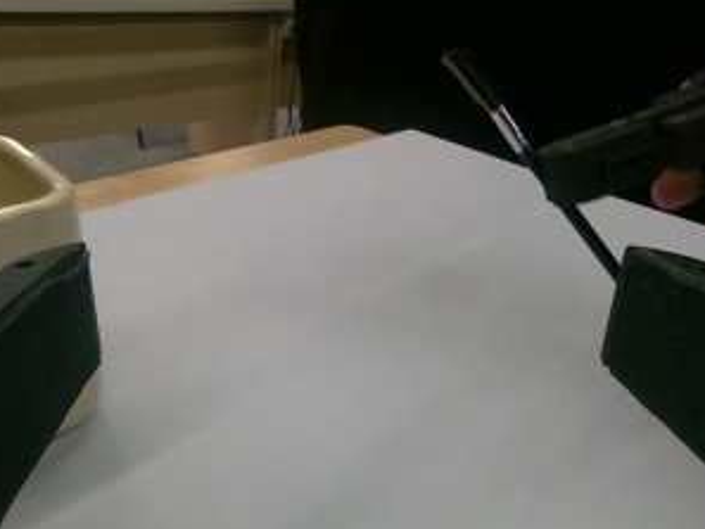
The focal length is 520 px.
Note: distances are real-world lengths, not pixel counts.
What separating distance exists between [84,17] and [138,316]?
4.599 feet

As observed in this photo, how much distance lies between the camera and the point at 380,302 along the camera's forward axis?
12.81 inches

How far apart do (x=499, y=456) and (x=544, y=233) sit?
24.9 centimetres

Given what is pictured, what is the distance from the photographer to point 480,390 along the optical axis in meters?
0.27

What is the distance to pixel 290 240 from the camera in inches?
14.82

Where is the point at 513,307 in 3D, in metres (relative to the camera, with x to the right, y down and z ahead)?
(0.102, 0.027, 0.343)

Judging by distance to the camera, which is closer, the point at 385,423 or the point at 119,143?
the point at 385,423

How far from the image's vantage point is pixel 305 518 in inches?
7.72

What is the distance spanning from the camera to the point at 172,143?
94.69 inches

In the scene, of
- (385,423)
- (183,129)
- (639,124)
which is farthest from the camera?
(183,129)

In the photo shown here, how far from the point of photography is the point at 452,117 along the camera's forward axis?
123.7 cm

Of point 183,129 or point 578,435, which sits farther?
point 183,129

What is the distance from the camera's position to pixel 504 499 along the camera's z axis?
22.0cm

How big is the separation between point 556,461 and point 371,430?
0.08 meters

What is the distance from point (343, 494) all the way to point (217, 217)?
248mm

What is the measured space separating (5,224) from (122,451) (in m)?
0.11

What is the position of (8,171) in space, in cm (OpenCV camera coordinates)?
(-14.3, -3.9, 19.8)

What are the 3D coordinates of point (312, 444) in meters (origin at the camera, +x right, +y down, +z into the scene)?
(-0.018, 0.079, 0.226)

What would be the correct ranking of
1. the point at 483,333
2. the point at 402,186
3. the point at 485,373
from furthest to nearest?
the point at 402,186 → the point at 483,333 → the point at 485,373

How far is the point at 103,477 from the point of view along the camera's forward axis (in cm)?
19.5

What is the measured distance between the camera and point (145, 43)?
147.6 cm

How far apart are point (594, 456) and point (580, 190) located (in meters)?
0.12

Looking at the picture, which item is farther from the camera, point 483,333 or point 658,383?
point 483,333
